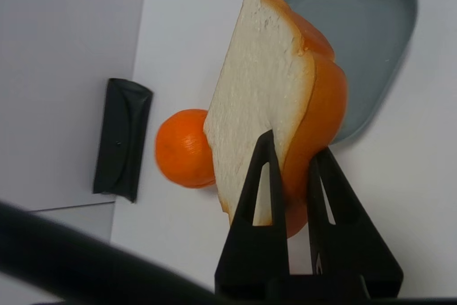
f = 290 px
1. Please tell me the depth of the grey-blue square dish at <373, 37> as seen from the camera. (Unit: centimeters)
21cm
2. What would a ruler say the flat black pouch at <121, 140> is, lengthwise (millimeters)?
167mm
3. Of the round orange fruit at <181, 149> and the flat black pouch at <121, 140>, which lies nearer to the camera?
the round orange fruit
